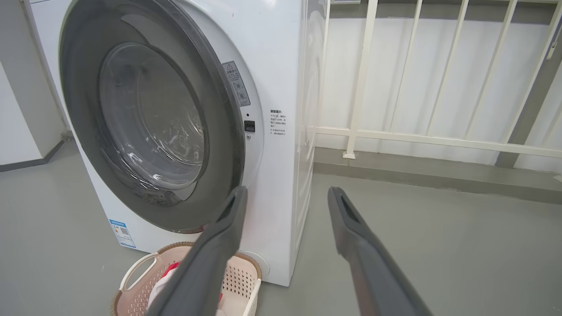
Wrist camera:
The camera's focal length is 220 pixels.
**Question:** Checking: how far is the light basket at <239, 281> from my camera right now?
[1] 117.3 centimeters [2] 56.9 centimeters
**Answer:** 2

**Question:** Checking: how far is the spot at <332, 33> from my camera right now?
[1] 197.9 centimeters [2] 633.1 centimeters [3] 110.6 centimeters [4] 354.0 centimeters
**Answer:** 3

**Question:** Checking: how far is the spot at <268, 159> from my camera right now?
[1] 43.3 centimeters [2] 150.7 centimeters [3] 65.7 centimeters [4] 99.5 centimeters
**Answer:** 1

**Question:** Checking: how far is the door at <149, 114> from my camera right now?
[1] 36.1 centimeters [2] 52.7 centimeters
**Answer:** 2

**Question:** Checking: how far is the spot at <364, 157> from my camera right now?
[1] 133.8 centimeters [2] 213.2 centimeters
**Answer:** 1

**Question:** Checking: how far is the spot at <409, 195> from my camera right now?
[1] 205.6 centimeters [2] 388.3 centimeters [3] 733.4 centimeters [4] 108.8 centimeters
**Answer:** 4

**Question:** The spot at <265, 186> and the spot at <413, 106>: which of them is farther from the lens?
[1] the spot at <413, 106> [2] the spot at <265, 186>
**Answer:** 1

